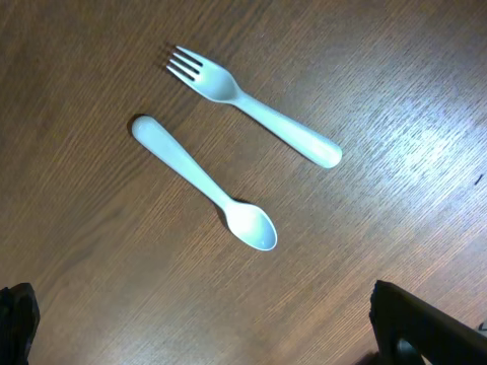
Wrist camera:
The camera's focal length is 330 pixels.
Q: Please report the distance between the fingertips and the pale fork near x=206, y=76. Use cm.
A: I estimate 19.3cm.
